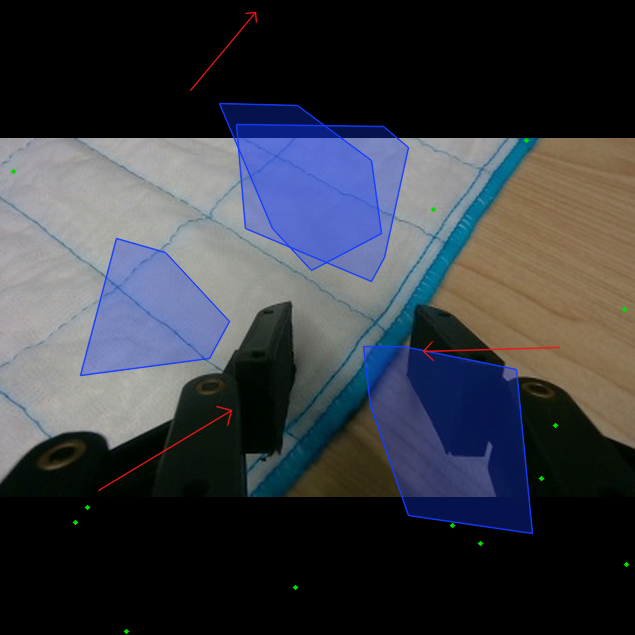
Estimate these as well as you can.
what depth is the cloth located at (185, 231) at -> 0.137 meters.
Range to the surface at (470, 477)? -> 0.096 meters.
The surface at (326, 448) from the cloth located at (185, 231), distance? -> 0.101 meters.
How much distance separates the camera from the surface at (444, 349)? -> 0.074 meters.
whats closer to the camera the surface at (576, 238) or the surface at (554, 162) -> The surface at (576, 238).
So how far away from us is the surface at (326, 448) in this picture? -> 0.100 meters.
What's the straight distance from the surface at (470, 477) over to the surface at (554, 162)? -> 0.149 meters.
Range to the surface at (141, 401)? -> 0.105 meters.
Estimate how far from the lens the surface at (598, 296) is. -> 0.122 meters.
